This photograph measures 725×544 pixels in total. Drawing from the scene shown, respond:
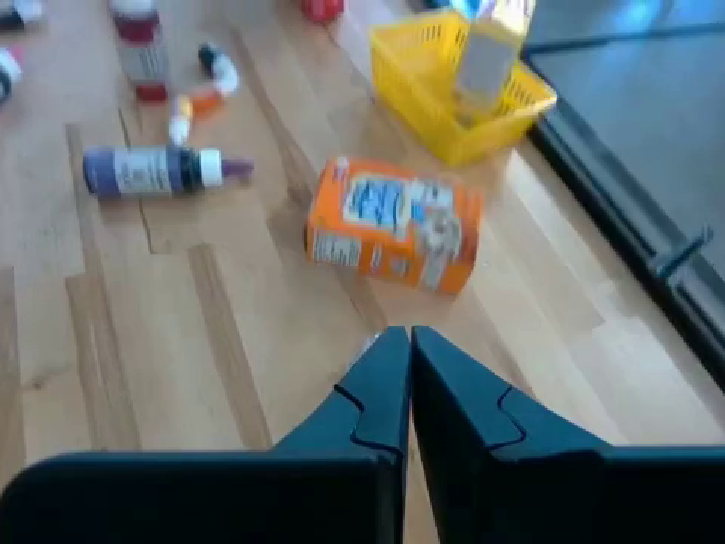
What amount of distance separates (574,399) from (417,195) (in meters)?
0.181

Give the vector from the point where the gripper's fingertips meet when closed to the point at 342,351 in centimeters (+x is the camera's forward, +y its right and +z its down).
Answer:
(22.7, -2.6, 3.6)

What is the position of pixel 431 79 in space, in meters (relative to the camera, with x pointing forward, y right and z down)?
(0.503, 0.071, -0.199)

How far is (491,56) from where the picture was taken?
364mm

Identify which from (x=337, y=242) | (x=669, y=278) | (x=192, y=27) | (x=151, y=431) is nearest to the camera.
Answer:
(x=151, y=431)

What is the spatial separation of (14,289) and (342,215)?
22.6 centimetres

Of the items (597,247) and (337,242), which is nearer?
(337,242)

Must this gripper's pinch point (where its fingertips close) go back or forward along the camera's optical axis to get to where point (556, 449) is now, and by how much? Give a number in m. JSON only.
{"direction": "back", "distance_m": 0.052}

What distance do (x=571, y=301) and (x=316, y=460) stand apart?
385 millimetres

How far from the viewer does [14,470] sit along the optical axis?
0.274 metres

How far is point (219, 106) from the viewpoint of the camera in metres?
0.449

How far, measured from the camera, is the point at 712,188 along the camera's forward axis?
5.811ft

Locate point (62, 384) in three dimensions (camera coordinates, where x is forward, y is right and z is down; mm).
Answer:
(302, -183, 69)

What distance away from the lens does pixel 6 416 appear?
0.288 meters

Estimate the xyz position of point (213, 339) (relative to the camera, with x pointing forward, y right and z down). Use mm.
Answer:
(329, -99, 45)

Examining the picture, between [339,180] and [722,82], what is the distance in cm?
256.9

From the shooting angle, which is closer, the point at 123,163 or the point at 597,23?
the point at 123,163

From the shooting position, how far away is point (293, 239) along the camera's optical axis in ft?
1.248

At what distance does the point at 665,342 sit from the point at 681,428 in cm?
6.7

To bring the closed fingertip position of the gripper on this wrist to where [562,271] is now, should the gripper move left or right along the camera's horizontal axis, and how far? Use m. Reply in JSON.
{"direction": "right", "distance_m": 0.151}

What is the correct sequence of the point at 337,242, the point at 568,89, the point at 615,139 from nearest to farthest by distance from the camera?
the point at 337,242 < the point at 615,139 < the point at 568,89

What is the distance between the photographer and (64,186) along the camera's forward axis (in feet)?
1.249

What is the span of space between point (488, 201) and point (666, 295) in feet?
0.522

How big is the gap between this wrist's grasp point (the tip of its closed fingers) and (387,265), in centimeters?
24.8

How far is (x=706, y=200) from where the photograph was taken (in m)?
1.731

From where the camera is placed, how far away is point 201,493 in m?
0.035
